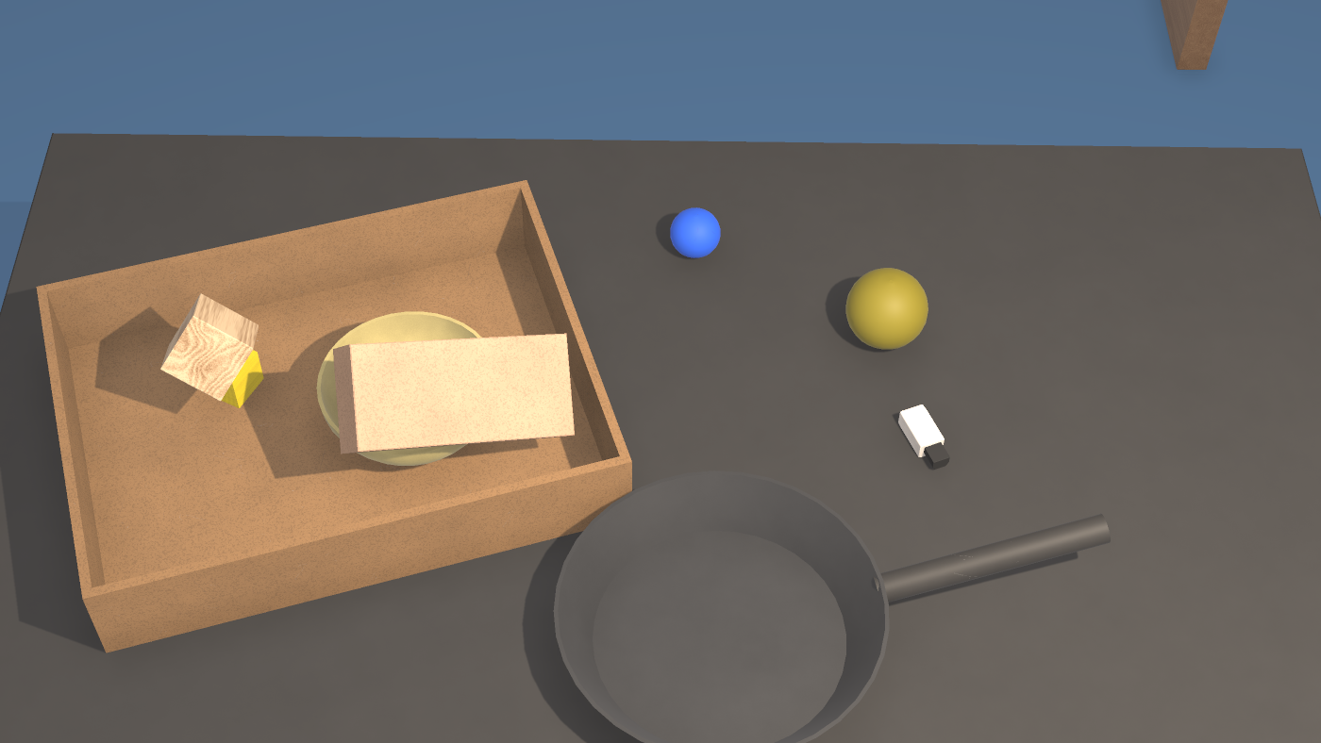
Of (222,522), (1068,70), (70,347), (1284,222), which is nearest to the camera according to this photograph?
(222,522)

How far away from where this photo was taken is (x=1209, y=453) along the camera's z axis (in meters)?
1.503

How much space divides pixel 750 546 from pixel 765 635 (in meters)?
0.077

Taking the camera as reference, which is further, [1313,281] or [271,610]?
[1313,281]

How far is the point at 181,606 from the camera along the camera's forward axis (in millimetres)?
1367

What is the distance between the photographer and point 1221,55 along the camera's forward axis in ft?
10.094

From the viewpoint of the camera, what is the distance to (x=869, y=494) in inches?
58.08

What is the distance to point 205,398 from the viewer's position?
59.97 inches

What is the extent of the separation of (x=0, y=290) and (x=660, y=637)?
1684mm

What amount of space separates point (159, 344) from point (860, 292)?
0.573m

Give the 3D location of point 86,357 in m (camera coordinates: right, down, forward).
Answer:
(-0.468, -0.011, 1.548)

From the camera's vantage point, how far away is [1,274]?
2762mm

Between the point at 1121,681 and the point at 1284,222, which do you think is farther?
the point at 1284,222

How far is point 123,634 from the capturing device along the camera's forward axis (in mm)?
1371

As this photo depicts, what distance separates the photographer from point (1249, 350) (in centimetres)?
156.8

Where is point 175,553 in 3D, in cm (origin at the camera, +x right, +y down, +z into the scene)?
(-36.6, 13.7, 143.3)

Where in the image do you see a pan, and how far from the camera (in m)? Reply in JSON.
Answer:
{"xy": [744, 607], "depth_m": 1.407}

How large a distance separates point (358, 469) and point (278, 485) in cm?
6.2
